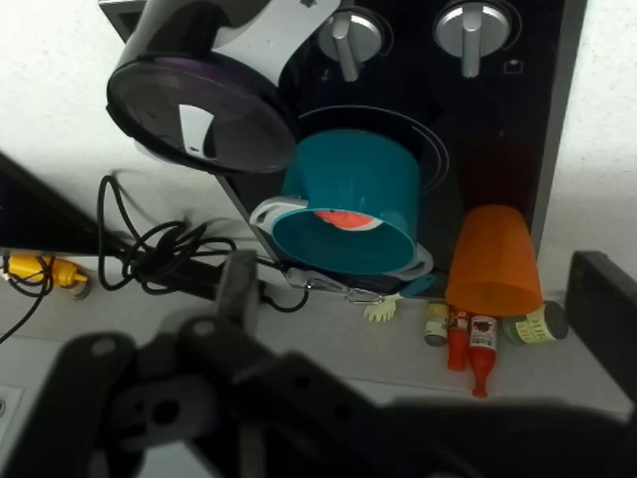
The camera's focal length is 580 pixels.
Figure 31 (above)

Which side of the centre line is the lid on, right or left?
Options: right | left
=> left
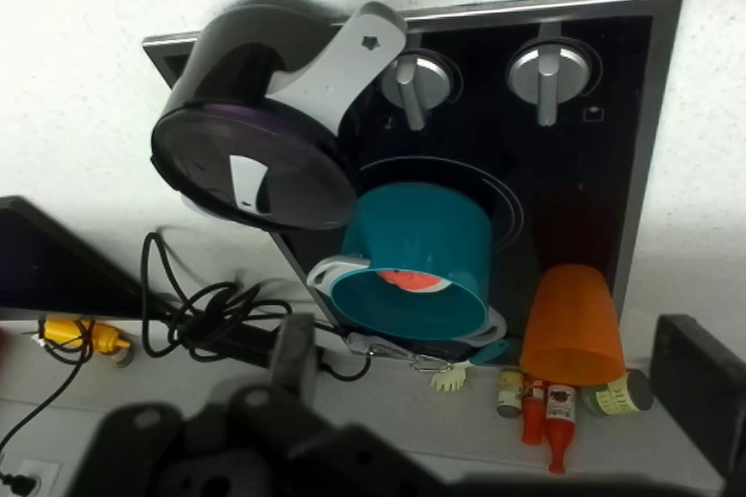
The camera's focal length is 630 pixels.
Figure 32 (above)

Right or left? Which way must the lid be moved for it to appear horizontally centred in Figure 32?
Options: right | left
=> right
